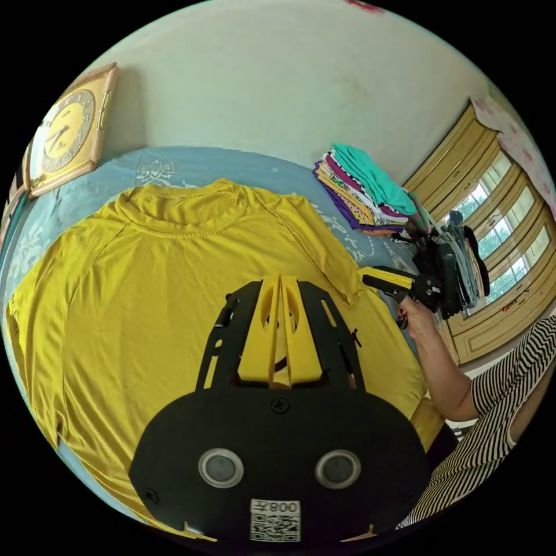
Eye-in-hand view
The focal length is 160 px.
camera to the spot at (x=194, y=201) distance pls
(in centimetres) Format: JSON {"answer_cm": 32.5}
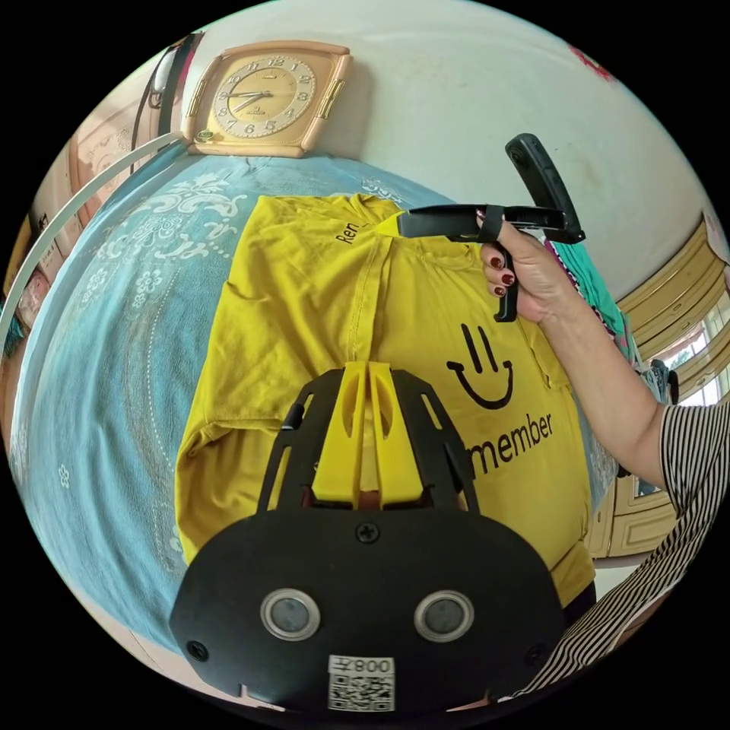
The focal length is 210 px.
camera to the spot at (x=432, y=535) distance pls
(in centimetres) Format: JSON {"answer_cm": 4.5}
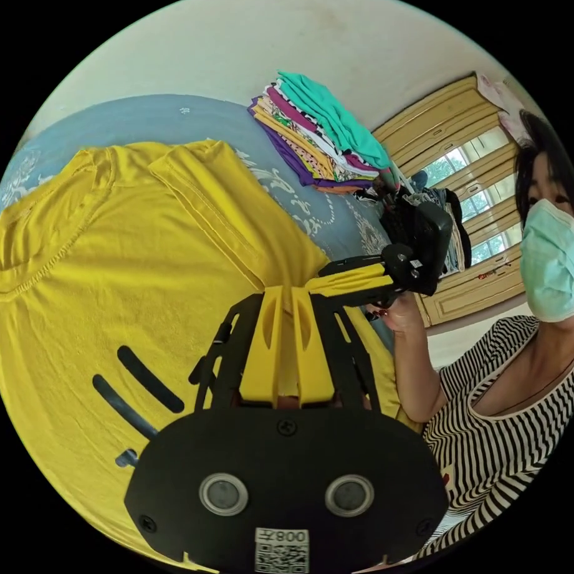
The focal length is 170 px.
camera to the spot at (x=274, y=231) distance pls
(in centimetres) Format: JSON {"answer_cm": 28.3}
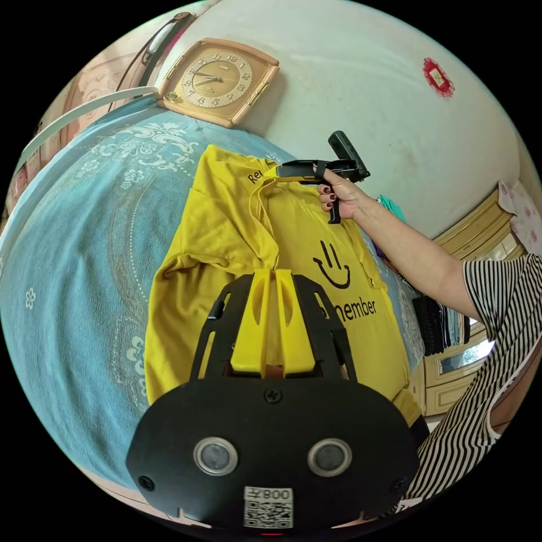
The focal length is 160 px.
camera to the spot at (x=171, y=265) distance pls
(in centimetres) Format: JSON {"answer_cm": 17.7}
